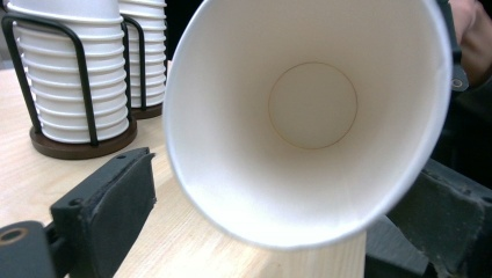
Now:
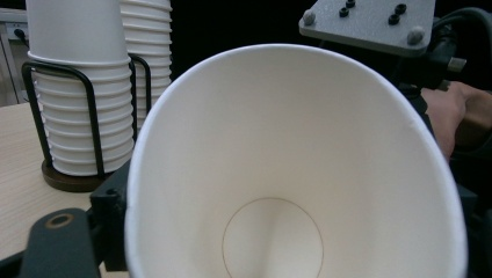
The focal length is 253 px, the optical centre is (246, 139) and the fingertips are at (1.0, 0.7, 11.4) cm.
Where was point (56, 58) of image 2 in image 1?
[40, 11]
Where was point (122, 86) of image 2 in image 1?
[114, 47]
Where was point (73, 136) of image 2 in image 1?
[63, 99]
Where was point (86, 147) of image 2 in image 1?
[77, 112]
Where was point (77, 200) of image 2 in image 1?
[69, 168]
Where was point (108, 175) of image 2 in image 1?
[102, 143]
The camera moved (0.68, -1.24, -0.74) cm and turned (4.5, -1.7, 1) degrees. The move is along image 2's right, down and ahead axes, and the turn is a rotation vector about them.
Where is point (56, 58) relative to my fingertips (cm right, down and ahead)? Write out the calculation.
Same point in image 1: (40, 11)
Lens distortion: small
Corrected for the turn = (40, 11) rotated by (-4.5, 1.7, -1) degrees = (57, 41)
Disparity in y = 41 − 58 = -17 px
Pixels from centre = 41 − 139 = -98 px
Depth = (focal length × move down − pixels from centre × move ahead) / disparity = (253 × (-1.24) − (-98) × (-0.74)) / (-17) = (-313.72 − 72.52) / (-17) = -386.24 / (-17) = 22.7 cm
Right of the camera ≈ -17.2 cm
Down from the camera ≈ -7.4 cm
From the fingertips = (right, down, depth) − fingertips = (-17.2, -7.4, 22.7) − (1.0, 0.7, 11.4) = (-18.2, -8.1, 11.3) cm
Between the fingers? no
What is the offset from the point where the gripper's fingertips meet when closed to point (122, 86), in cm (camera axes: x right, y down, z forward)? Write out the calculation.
Same point in image 1: (114, 47)
Lens distortion: small
Corrected for the turn = (114, 47) rotated by (-4.5, 1.7, -1) degrees = (125, 72)
Disparity in y = 72 − 86 = -14 px
Pixels from centre = 72 − 139 = -67 px
Depth = (focal length × move down − pixels from centre × move ahead) / disparity = (253 × (-1.24) − (-67) × (-0.74)) / (-14) = (-313.72 − 49.58) / (-14) = -363.3 / (-14) = 25.9 cm
Right of the camera = (x − centre x) × depth / focal length = (122 − 246) × 25.9 / 253 = -12.7 cm
Down from the camera = (y − centre y) × depth / focal length = (86 − 139) × 25.9 / 253 = -5.4 cm
From the fingertips = (right, down, depth) − fingertips = (-12.7, -5.4, 25.9) − (1.0, 0.7, 11.4) = (-13.7, -6.1, 14.5) cm
Between the fingers? no
